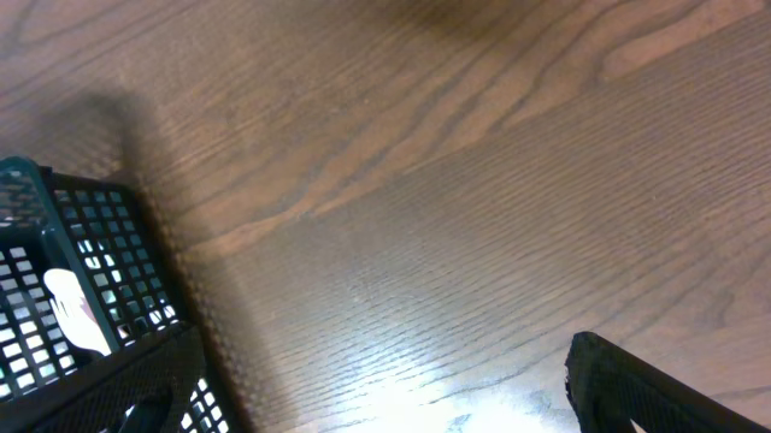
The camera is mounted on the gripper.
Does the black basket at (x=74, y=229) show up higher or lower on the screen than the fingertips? In the frame, the black basket at (x=74, y=229) appears higher than the fingertips.
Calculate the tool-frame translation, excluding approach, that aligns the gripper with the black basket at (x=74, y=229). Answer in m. Move 0.199 m left and 0.040 m down.
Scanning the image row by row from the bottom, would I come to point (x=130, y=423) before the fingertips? Yes.
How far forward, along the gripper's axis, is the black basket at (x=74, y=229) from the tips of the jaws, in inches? About 5.9 in.
